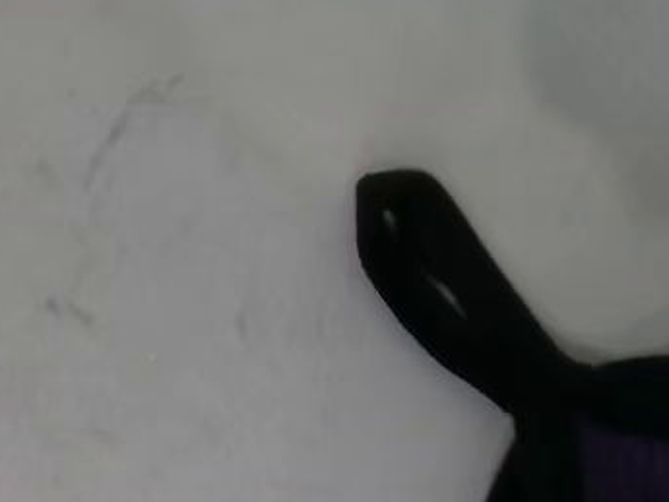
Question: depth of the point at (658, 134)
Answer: Around 18.5 centimetres.

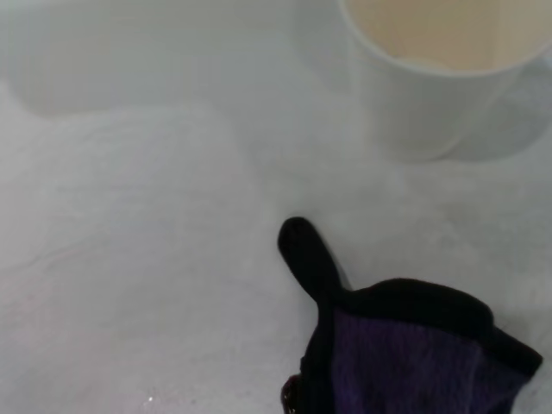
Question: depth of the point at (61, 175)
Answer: Around 22.7 centimetres.

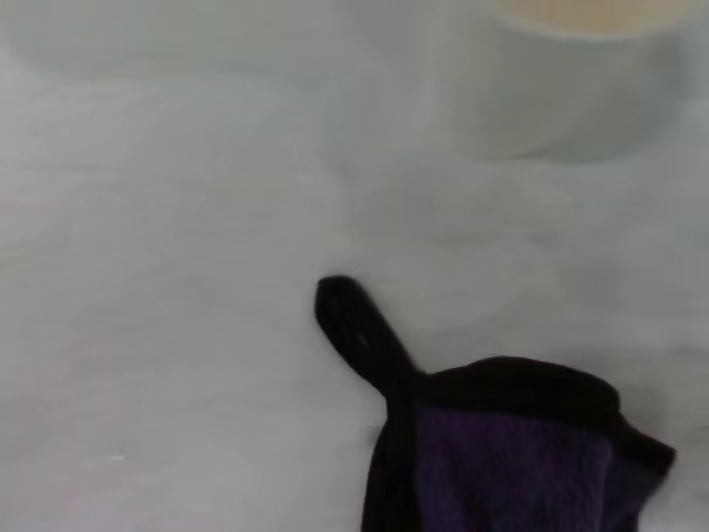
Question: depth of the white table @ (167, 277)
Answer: Around 20.2 centimetres.

